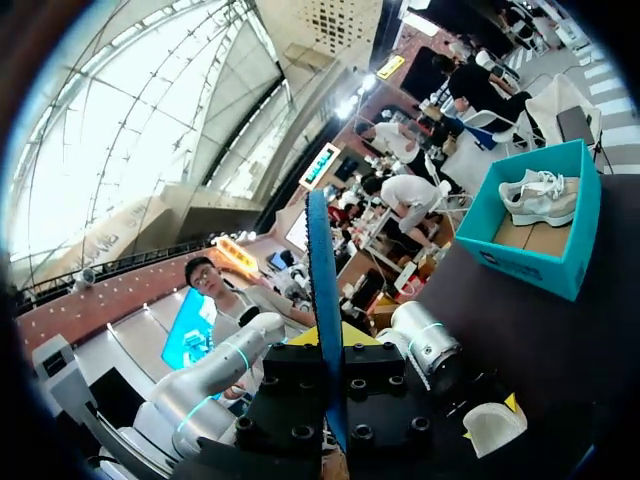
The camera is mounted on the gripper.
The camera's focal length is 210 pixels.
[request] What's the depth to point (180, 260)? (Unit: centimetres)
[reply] 342cm.
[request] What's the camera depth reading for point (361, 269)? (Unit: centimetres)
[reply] 263cm.
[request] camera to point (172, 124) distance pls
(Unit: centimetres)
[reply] 277cm.
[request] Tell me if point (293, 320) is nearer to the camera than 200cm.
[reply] Yes.
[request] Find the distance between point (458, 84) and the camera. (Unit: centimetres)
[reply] 112cm.
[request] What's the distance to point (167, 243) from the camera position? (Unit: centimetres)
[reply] 411cm.
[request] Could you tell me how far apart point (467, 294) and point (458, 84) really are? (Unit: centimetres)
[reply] 171cm.
